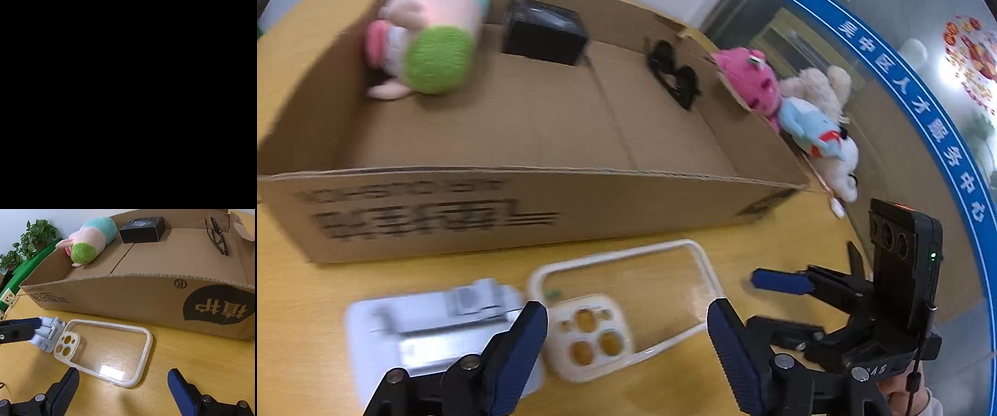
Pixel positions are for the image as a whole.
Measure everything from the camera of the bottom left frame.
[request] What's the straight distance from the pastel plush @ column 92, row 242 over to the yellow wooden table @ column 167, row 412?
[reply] 354 mm.
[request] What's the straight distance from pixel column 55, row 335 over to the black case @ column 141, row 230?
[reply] 301 mm.
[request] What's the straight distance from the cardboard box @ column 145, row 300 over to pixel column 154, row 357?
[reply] 65 mm.
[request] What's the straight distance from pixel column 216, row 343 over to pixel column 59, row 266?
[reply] 389 mm.
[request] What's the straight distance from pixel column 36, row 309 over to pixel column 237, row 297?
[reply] 424 mm.
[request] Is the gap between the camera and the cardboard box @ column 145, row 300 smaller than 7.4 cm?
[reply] No.
